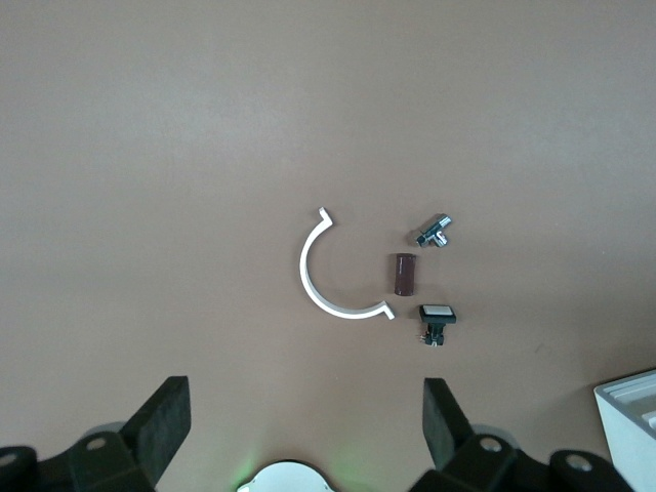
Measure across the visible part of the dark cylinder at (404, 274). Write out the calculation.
Real size: about 6.4 cm
Edge pixels: (404, 295), (406, 253)
Size in pixels = sqrt((406 - 404)^2 + (295 - 253)^2) = 42 px
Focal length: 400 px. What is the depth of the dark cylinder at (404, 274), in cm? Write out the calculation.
Distance from the camera = focal length * real size / size in pixels = 400 * 6.4 / 42 = 61.0 cm
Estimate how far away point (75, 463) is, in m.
0.10
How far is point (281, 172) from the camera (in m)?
0.59
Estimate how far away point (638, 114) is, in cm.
56.0
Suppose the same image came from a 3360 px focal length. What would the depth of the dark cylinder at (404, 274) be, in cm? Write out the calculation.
Distance from the camera = focal length * real size / size in pixels = 3360 * 6.4 / 42 = 512.0 cm
